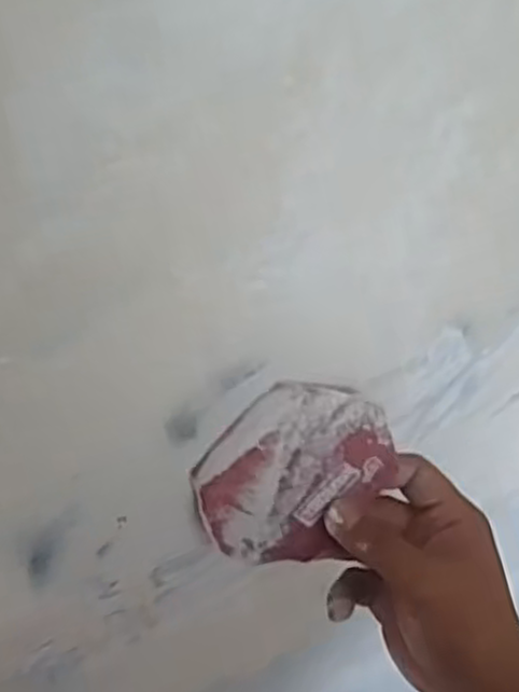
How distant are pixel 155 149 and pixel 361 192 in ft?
0.30

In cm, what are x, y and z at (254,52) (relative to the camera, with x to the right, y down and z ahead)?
(-0.1, -8.2, 26.0)

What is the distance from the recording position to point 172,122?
0.850ft

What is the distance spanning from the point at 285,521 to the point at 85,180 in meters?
0.21

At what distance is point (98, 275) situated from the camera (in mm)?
274

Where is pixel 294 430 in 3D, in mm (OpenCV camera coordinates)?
(16, 39, 383)

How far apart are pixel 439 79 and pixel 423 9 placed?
29 millimetres

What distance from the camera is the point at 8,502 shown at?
0.32 meters

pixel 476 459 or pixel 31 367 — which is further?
pixel 476 459

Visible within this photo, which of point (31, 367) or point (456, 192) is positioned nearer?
point (31, 367)

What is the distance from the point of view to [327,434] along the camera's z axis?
1.290ft

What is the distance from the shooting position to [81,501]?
34.0cm

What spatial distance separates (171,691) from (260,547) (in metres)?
0.23

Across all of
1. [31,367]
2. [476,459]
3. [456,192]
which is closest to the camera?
[31,367]

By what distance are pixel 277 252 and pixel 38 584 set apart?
0.564ft

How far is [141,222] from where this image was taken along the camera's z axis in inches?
10.78

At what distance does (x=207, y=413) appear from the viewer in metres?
0.35

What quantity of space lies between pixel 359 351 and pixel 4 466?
0.17m

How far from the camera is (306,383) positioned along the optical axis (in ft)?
1.22

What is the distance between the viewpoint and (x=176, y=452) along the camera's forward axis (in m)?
0.36

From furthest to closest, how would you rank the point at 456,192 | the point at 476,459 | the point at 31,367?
the point at 476,459, the point at 456,192, the point at 31,367

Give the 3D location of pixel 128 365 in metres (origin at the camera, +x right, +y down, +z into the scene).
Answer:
(-0.046, 0.009, 0.309)
